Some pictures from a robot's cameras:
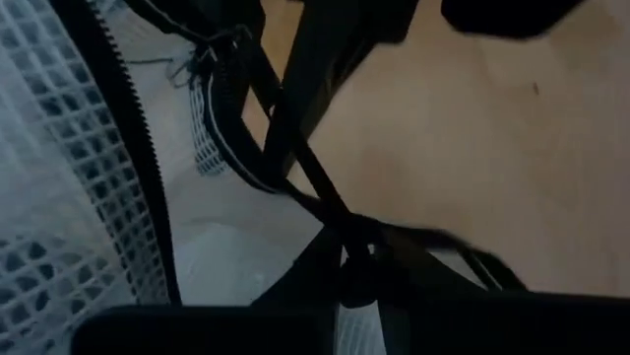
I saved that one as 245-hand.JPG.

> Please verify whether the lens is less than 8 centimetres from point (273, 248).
No
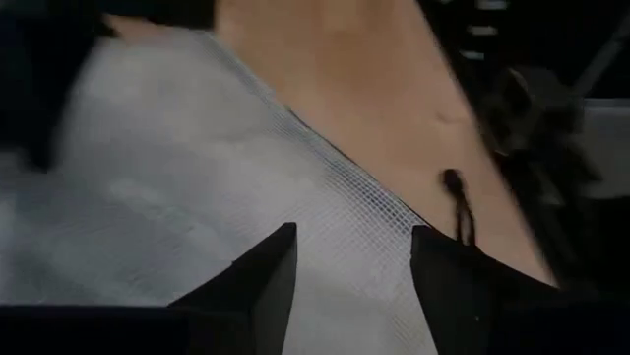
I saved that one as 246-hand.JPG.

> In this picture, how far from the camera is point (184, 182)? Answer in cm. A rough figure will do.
Estimated at 20 centimetres.
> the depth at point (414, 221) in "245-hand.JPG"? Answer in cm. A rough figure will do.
Roughly 17 centimetres from the viewpoint.
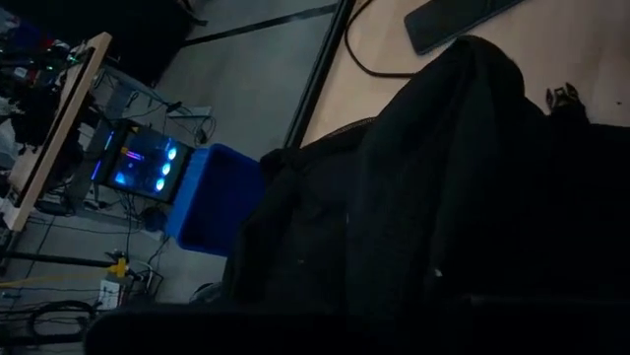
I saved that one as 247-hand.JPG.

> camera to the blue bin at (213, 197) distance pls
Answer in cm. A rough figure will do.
About 140 centimetres from the camera.
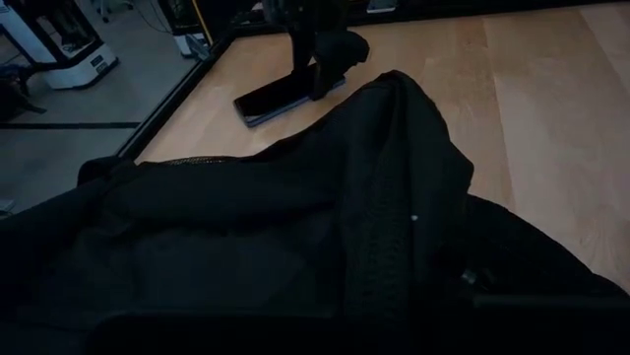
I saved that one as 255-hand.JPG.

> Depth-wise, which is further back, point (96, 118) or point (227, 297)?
Looks like point (96, 118).
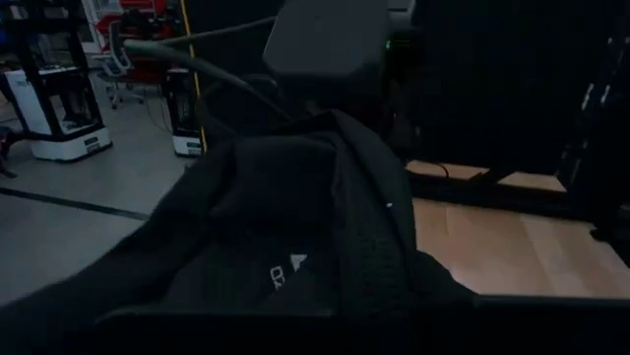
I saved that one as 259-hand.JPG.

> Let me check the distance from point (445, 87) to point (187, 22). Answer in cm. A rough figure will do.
Straight line: 120 centimetres.
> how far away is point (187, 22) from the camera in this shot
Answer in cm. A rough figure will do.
140 centimetres, roughly.
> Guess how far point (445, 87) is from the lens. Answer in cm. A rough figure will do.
It's about 72 centimetres away.
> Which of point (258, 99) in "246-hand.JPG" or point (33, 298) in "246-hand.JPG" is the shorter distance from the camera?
The nearer one is point (33, 298) in "246-hand.JPG".
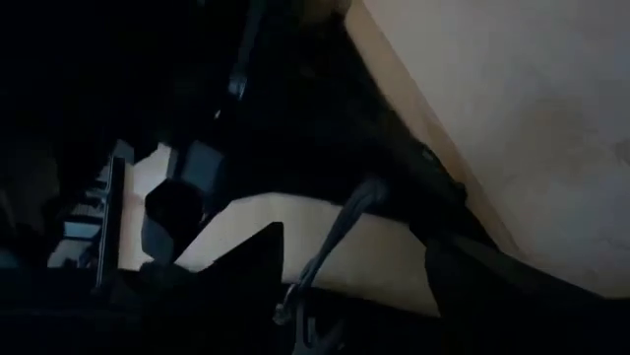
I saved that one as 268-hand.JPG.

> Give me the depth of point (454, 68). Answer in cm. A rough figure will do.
Estimated at 16 centimetres.
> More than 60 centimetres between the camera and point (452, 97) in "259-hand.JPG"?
Yes
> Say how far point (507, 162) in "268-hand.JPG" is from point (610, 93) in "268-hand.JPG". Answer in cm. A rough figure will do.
Close to 4 centimetres.
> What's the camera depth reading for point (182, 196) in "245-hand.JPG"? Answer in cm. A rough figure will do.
Approximately 22 centimetres.
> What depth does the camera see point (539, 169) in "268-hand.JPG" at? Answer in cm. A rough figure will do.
12 centimetres from the camera.
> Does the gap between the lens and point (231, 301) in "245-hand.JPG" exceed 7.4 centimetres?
Yes
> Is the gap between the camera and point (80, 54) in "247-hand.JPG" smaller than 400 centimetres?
Yes
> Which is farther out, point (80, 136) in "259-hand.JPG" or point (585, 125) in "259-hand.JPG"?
Farther: point (80, 136) in "259-hand.JPG"
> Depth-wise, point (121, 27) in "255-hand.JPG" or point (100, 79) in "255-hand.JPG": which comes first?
Point (100, 79) in "255-hand.JPG" is in front.
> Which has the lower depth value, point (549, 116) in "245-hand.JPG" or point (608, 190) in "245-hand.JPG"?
That's point (608, 190) in "245-hand.JPG".
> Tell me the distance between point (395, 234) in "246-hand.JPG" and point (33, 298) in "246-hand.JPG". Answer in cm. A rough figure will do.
They're about 19 centimetres apart.
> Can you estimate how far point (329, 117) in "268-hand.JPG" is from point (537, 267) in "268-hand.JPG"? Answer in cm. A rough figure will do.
Around 10 centimetres.
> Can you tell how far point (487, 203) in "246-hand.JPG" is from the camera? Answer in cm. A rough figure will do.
Somewhere near 20 centimetres.
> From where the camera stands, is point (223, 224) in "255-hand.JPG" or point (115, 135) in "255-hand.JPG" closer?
Point (223, 224) in "255-hand.JPG" is the nearer one.
